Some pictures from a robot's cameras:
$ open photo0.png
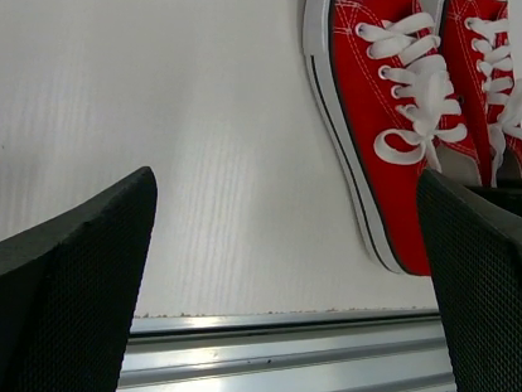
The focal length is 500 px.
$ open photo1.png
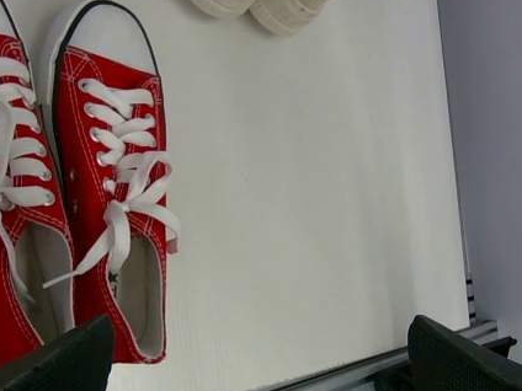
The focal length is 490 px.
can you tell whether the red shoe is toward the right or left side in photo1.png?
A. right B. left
B
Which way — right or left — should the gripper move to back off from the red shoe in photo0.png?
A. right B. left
B
